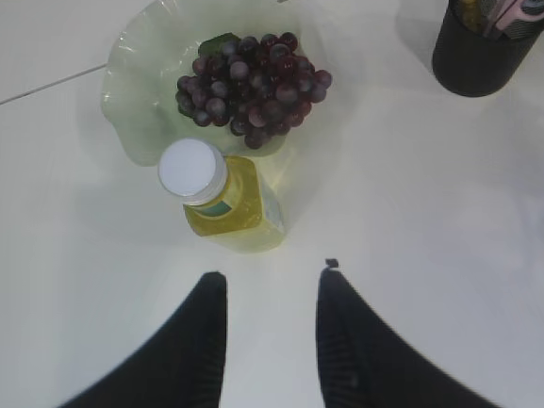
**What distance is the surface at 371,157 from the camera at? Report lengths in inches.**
about 18.6 in

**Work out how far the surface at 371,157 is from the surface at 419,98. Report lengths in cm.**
about 7.9 cm

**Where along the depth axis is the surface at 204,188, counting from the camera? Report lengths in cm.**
about 28.2 cm

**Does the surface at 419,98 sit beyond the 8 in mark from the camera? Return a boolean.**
true

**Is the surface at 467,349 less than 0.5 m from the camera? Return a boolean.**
true

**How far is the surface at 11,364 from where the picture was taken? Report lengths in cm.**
about 49.3 cm

